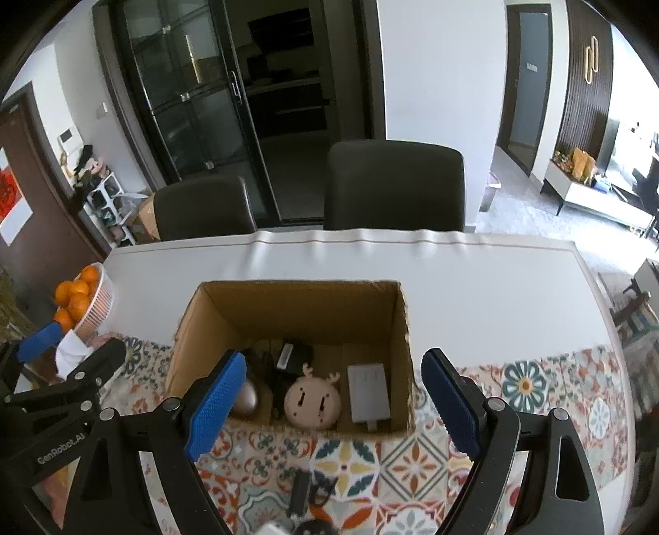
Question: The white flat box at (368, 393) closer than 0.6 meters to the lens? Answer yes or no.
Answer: yes

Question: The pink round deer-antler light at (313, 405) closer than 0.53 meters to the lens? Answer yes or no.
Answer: yes

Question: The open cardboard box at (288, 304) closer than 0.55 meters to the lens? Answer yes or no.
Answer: yes

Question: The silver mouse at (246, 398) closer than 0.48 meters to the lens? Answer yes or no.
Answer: yes

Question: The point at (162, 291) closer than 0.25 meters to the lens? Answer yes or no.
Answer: no

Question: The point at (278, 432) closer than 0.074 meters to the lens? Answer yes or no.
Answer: no

